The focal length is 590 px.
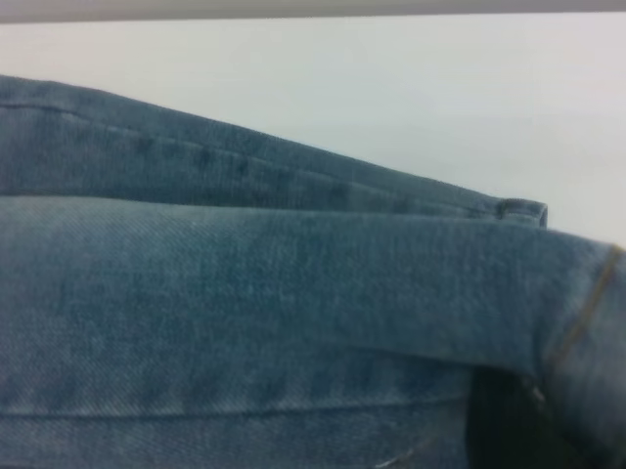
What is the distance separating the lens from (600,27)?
31.6 centimetres

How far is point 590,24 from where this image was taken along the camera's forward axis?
318 mm

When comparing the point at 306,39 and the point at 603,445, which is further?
the point at 306,39

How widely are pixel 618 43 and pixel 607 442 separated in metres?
0.275

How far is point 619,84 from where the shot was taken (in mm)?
299

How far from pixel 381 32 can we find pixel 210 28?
9.8 cm

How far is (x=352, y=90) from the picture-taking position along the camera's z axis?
0.315 meters

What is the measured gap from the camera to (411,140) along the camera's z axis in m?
0.297

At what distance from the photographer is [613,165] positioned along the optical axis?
0.279 metres

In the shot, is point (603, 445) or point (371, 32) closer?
point (603, 445)

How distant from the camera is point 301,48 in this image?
33.1cm

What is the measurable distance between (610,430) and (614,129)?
0.228 m

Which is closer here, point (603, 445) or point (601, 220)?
point (603, 445)

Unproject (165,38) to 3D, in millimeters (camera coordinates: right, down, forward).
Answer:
(-81, -116, 344)

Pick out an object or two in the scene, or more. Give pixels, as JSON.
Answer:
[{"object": "leg", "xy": [294, 292]}]

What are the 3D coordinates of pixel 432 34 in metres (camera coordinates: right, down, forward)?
(0.068, -0.112, 0.327)

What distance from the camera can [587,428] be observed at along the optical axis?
0.104 meters

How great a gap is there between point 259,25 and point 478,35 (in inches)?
4.77
